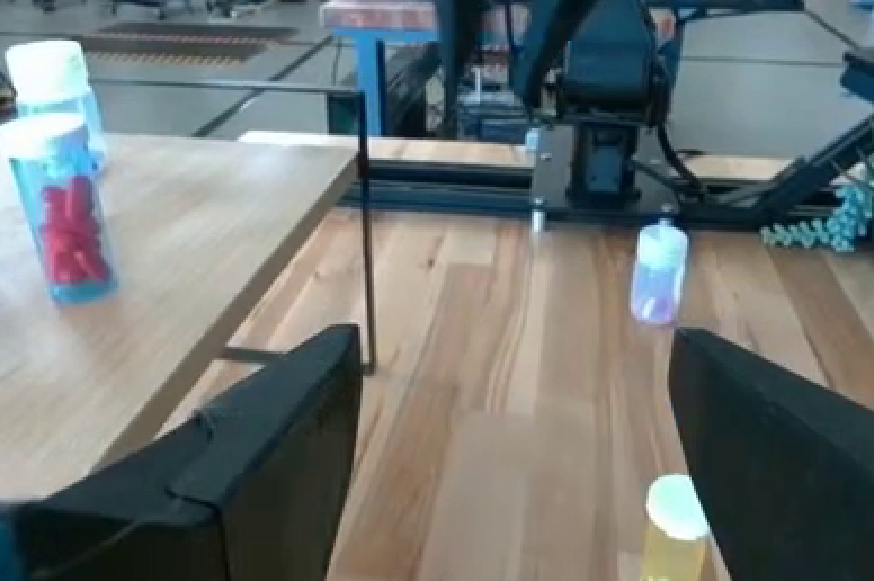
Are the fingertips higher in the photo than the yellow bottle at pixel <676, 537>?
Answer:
yes
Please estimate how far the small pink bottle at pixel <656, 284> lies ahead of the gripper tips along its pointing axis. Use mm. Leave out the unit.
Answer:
358
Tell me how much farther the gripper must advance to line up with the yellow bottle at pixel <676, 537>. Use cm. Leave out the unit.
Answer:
12.6
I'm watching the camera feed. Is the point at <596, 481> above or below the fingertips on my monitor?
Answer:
below
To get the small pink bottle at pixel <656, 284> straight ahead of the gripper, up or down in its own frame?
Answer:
down
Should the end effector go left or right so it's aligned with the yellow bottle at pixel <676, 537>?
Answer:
right
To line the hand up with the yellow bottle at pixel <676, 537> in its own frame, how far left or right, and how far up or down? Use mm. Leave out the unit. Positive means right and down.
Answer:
(71, 148)
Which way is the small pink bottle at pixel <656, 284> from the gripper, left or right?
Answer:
right
